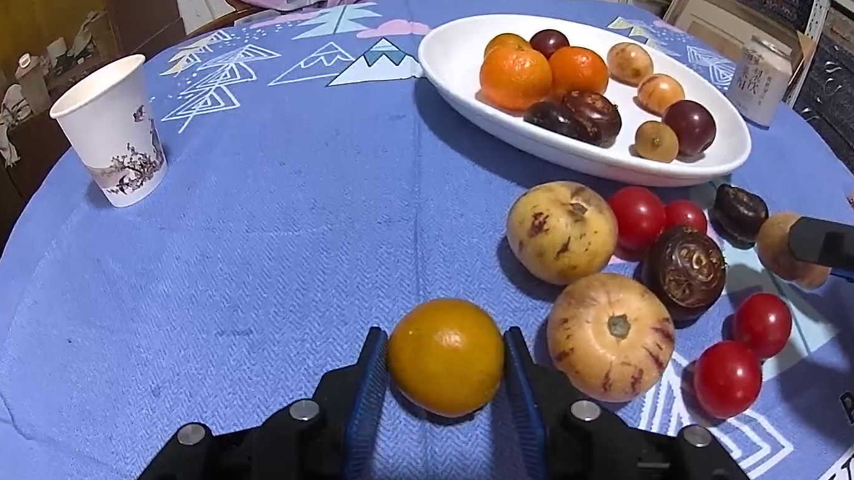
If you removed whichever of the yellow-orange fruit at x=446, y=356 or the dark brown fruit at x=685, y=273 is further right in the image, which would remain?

the yellow-orange fruit

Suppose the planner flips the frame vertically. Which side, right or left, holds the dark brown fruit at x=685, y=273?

right

